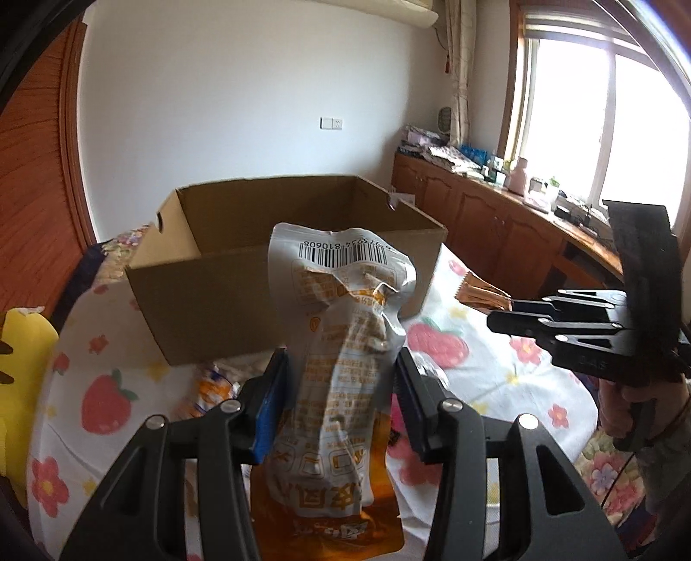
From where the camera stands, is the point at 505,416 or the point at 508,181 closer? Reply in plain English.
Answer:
It looks like the point at 505,416 is nearer.
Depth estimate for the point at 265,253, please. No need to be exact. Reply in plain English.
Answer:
Close to 7 inches.
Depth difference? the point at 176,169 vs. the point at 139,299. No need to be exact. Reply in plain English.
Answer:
That's about 50 inches.
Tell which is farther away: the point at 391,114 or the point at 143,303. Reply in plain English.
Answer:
The point at 391,114.
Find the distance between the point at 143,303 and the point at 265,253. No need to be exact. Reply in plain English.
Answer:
The distance is about 4 inches.
